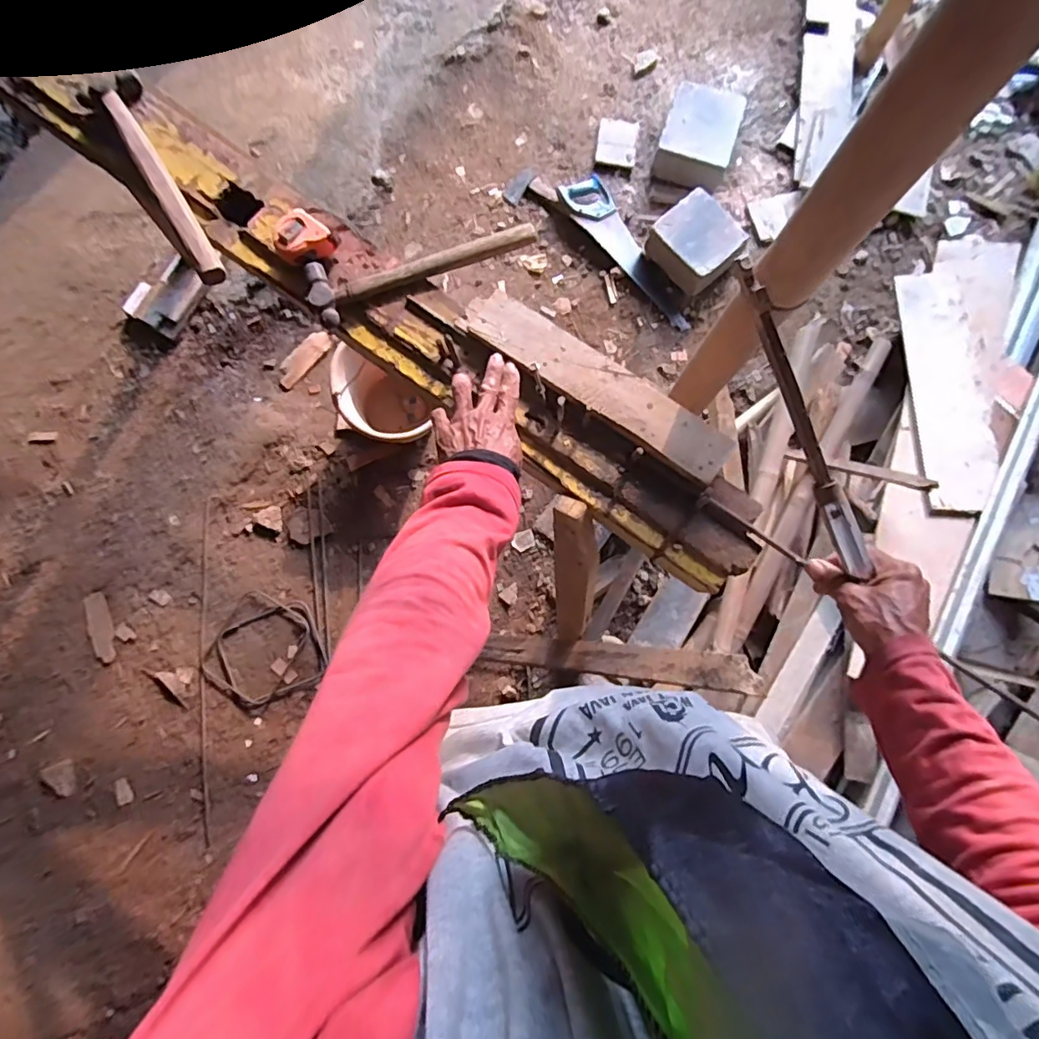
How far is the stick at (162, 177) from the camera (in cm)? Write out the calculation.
Opposite edges: (108, 91), (220, 283)
Actual span across the view: about 26.8 cm
Span in the image = sqrt((220 - 108)^2 + (283 - 91)^2) = 222 px
Focal length: about 550 px
Distance from the camera = focal length * actual span / span in the image = 550 * 26.8 / 222 = 66.4 cm
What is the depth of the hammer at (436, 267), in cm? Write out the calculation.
Opposite edges: (307, 301), (536, 240)
Actual span across the view: about 27.8 cm
Span in the image = sqrt((536 - 307)^2 + (301 - 240)^2) = 237 px
Distance from the camera = focal length * actual span / span in the image = 550 * 27.8 / 237 = 64.5 cm
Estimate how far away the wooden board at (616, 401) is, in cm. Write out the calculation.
Opposite edges: (472, 300), (722, 467)
Actual span across the view: about 32.9 cm
Span in the image = sqrt((722 - 472)^2 + (467 - 300)^2) = 301 px
Distance from the camera = focal length * actual span / span in the image = 550 * 32.9 / 301 = 60.1 cm
